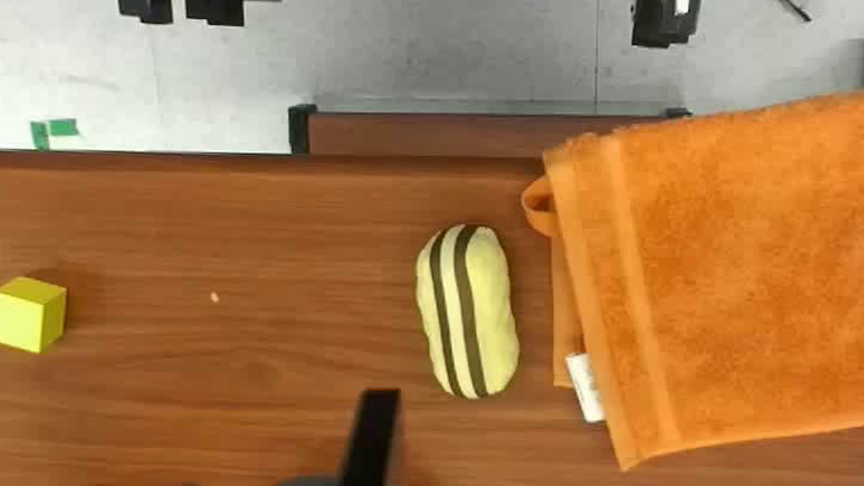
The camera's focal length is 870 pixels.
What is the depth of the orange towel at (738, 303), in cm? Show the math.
True span ~ 16.9 cm
Edges: (707, 117), (761, 437)
Span in the image = sqrt((761 - 707)**2 + (437 - 117)**2) = 325 px
Depth = focal length * true span / span in the image = 870 * 16.9 / 325 = 45.2 cm
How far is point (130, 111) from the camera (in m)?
1.22
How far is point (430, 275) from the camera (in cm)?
42.3
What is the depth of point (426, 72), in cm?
116.2
